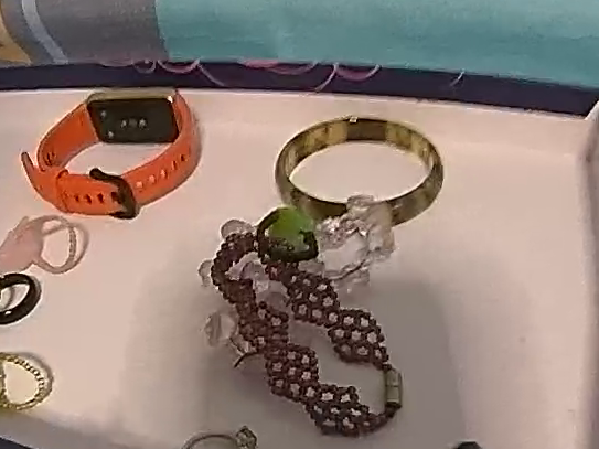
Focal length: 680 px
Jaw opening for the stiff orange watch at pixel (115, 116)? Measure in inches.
2.7
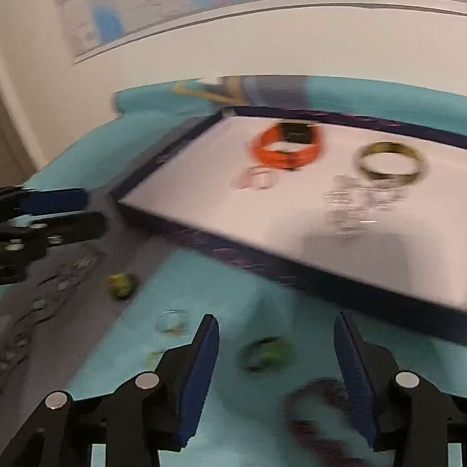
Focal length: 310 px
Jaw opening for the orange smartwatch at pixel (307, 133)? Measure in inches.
2.7
